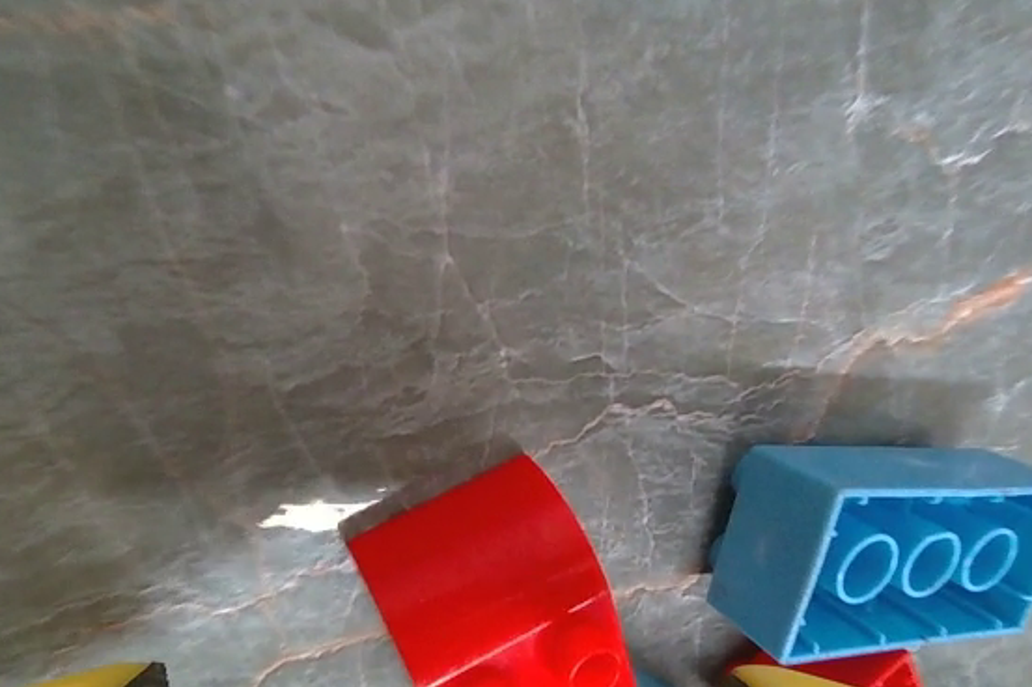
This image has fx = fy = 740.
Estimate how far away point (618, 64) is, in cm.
10.0
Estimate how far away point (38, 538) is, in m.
0.095
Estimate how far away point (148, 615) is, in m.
0.104
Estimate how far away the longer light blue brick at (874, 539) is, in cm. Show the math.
True size ~ 3.6 cm
Edges: (874, 448), (874, 652)
Apparent size = 652 - 448 = 204 px
Distance = focal length * true size / apparent size = 740 * 3.6 / 204 = 13.1 cm
